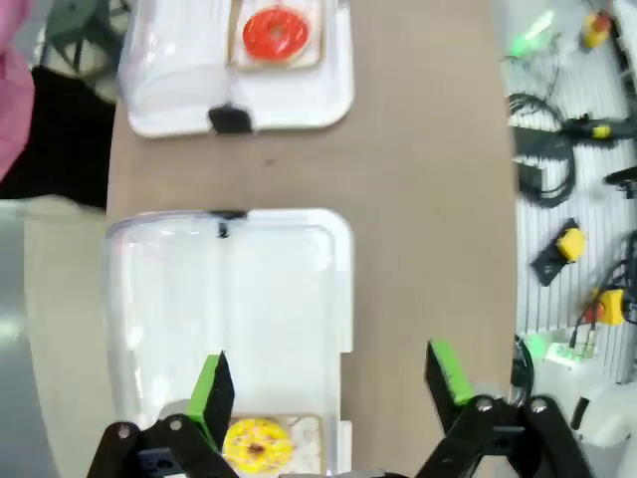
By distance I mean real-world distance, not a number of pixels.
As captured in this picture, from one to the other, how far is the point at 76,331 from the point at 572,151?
73.14 inches

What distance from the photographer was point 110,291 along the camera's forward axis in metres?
0.422

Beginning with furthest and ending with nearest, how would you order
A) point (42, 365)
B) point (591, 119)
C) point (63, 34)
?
point (42, 365), point (63, 34), point (591, 119)

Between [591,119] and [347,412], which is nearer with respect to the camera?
[347,412]

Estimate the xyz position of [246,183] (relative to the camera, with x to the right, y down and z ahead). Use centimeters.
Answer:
(-9.4, -7.9, 46.3)

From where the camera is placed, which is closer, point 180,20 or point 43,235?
point 180,20

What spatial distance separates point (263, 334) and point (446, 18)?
1.808ft

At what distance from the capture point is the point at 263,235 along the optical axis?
452 mm

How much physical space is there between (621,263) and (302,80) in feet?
2.526

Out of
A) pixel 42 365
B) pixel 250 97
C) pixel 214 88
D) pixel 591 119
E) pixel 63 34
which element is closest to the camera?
pixel 214 88

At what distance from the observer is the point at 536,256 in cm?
62.6

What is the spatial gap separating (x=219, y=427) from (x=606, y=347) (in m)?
0.885

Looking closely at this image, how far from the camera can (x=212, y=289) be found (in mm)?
455

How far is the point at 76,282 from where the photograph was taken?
132.8 centimetres

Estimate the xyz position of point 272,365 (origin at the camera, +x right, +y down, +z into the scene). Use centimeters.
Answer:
(-6.0, 16.1, 45.4)

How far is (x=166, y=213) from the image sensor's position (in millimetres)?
435

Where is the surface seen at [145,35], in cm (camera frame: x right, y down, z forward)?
(-26.7, -32.3, 44.8)

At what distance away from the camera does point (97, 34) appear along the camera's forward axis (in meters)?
1.056

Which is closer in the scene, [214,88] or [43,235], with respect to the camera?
[214,88]

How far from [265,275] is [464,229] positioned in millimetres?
278

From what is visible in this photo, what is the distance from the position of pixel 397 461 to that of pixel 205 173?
1.628 ft

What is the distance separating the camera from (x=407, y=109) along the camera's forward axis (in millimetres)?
470

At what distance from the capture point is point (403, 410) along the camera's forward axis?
46.4cm
